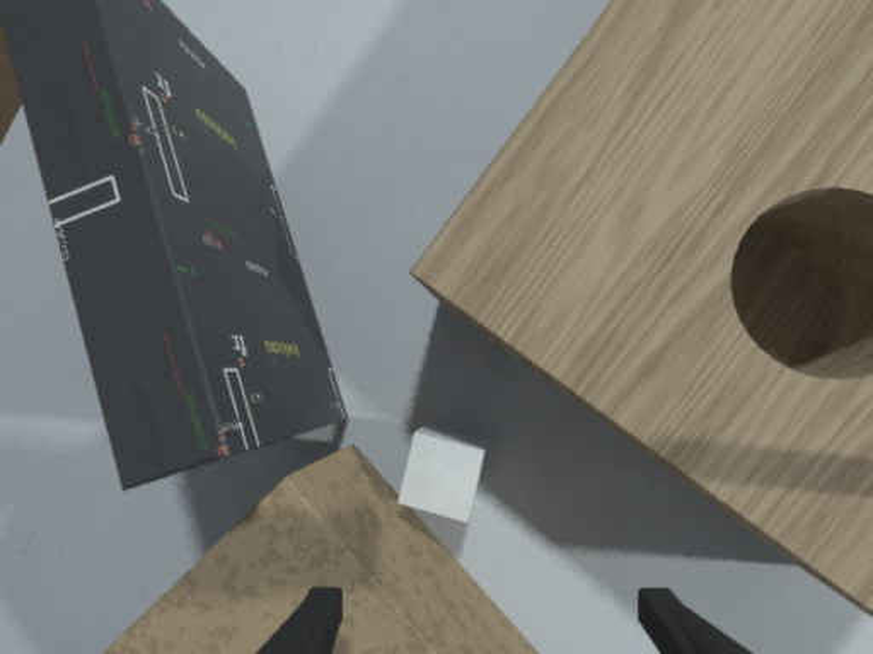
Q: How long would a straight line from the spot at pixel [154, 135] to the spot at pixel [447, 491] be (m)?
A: 0.124
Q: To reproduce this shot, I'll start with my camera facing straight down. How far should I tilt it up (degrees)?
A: 9
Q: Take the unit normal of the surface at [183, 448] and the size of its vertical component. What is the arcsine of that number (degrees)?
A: 90
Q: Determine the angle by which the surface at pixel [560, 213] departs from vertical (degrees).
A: 90
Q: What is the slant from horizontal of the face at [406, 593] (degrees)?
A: 90
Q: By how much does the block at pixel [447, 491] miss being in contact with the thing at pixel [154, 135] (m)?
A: 0.028
